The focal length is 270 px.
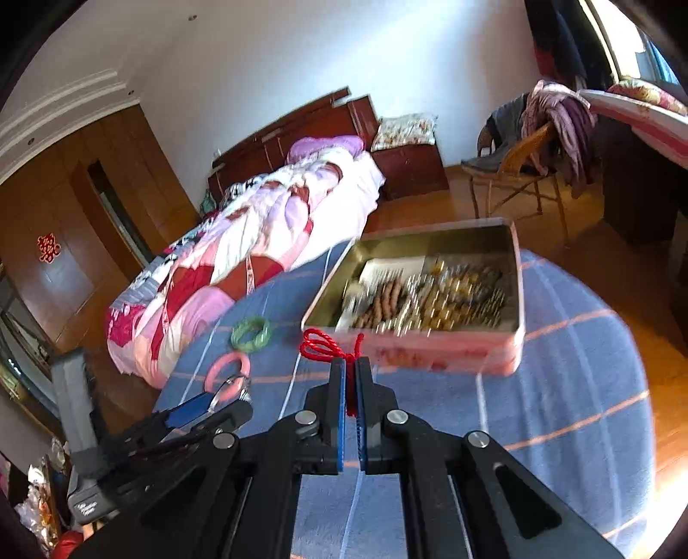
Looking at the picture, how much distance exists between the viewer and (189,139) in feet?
7.988

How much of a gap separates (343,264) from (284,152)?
2.323 m

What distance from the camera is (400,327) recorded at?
0.239m

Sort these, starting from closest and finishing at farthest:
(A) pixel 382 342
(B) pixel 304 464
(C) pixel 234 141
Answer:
(B) pixel 304 464 → (A) pixel 382 342 → (C) pixel 234 141

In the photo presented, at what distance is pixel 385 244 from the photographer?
0.325 meters

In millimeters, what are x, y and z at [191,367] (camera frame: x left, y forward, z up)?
(242, 348, -110)

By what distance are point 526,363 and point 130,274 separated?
3.290 metres

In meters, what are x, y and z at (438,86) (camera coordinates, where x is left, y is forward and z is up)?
(-0.749, 1.563, 1.719)

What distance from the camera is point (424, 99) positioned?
5.504 ft

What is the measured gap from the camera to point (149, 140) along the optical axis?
236.8 cm

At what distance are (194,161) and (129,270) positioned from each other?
1577 millimetres

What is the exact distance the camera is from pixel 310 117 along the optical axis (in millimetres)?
1923

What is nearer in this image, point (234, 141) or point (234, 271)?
point (234, 271)

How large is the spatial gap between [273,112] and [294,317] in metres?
2.597

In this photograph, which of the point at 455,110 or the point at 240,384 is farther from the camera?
the point at 455,110

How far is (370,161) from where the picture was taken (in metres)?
1.821

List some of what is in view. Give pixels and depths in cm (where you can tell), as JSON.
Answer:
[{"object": "pink-sided tin", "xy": [452, 351], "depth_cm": 17.8}, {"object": "red cord", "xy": [320, 344]}]

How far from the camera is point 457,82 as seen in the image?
148.3 cm
